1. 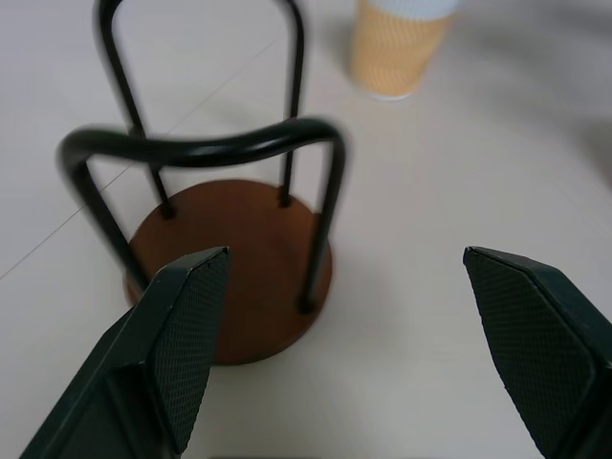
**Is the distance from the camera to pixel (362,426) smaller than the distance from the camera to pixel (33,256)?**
Yes.

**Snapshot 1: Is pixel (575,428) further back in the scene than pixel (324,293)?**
No.

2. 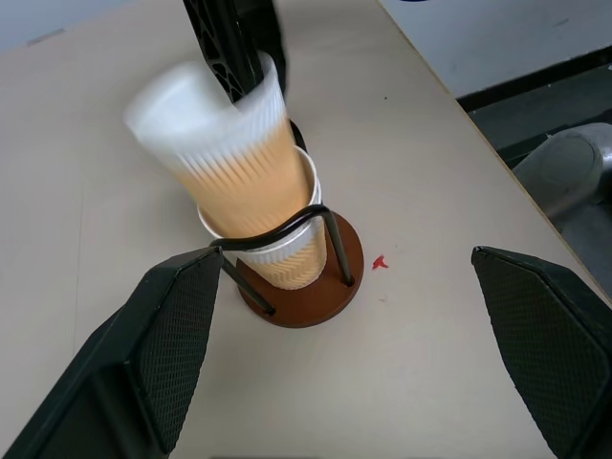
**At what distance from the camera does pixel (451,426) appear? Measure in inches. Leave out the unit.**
9.1

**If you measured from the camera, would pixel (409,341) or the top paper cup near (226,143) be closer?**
top paper cup near (226,143)

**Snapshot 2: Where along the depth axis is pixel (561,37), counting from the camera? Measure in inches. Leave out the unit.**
42.7

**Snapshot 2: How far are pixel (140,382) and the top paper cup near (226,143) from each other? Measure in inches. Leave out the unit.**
4.4

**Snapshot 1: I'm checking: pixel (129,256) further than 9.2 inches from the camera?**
No.

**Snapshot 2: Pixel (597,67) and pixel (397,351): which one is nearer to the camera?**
pixel (397,351)

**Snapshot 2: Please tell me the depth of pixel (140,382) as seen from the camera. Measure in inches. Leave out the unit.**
2.4

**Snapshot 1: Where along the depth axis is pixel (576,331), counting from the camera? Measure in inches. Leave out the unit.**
2.5

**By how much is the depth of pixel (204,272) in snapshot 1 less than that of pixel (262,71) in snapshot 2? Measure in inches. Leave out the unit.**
3.6

